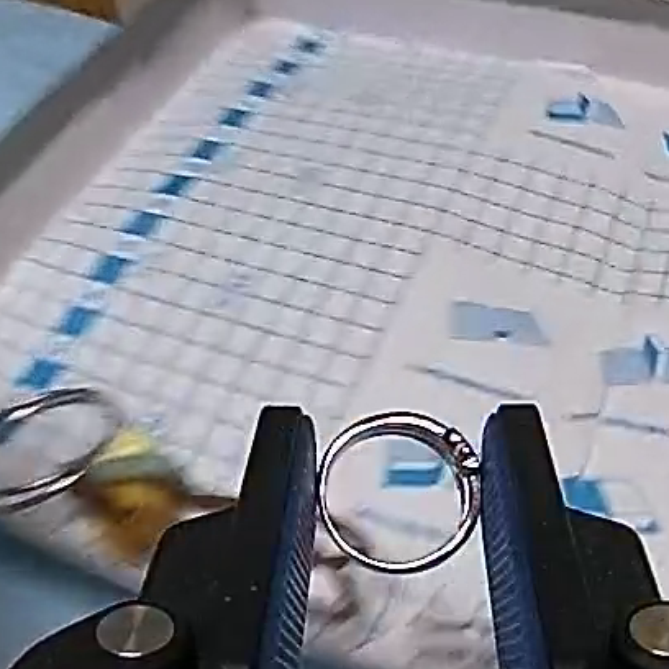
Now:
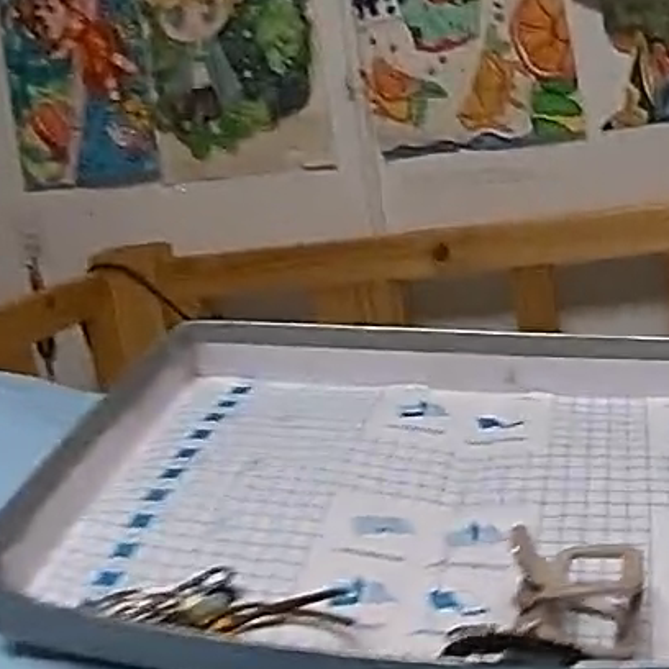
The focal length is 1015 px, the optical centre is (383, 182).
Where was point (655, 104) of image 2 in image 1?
out of view
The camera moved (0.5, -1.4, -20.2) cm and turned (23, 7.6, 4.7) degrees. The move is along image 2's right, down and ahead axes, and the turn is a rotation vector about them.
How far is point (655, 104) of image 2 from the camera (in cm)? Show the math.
Match in image 1: out of view, so can't triangulate
Depth ≈ 117.9 cm
